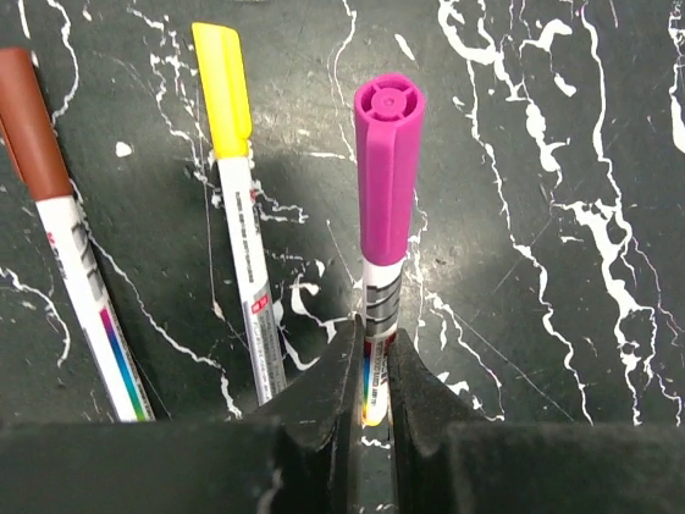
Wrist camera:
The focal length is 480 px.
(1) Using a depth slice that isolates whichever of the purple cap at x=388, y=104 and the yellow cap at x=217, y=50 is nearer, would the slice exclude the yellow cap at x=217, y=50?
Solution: yes
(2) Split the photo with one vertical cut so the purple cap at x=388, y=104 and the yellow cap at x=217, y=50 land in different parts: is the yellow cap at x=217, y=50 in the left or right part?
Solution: left
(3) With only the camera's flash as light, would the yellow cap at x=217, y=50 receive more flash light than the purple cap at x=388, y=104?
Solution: no
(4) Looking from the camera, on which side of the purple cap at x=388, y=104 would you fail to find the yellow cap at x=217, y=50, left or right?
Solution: right
